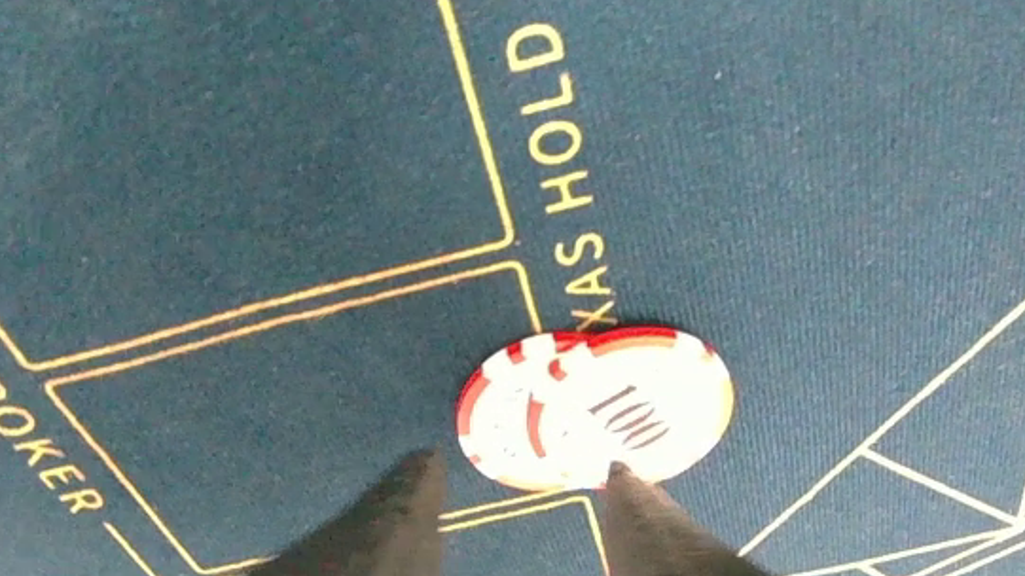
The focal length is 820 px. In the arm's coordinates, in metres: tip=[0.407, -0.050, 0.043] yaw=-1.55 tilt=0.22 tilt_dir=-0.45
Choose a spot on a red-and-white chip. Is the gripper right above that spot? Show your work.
Red-and-white chip: at (620, 395)
Spot straight below the gripper: (512, 431)
Gap right in the picture ≈ 0.020 m
Gap up in the picture ≈ 0.009 m
Picture right, in the arm's axes = (cos(yaw), sin(yaw)) = (cos(-1.55), sin(-1.55)) = (0.021, -1.000)
Picture up, in the arm's axes = (-sin(yaw), cos(yaw)) = (1.000, 0.021)
Move = gap right × picture right + gap up × picture up = 0.020 × (0.021, -1.000) + 0.009 × (1.000, 0.021) = (0.009, -0.020) m
Target = tip + move = (0.407, -0.050) + (0.009, -0.020) = (0.416, -0.070) m
Length of the move = √(0.009² + (-0.020)²) = 0.022 m
Lined up (within 0.02 m)? 0.022 ≥ 0.02, so no
